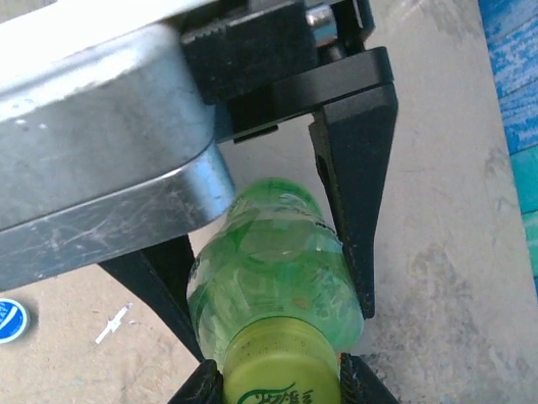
Which is it for the blue cap seen at (1,320) to reach the green bottle: farther from the camera, or closer to it?
A. closer
B. farther
A.

If the yellow-green cap seen at (281,371) stays put, does the blue cap seen at (1,320) need a nudge closer to the camera or farther from the camera to meet it?
A. farther
B. closer
B.

Would the blue cap seen at (1,320) need to be nudged right or left to be horizontally centred in the image?
A. left
B. right
B.

Given that the yellow-green cap seen at (281,371) won't move, must the blue cap seen at (1,320) go left or right to reach it?
A. right
B. left
A.

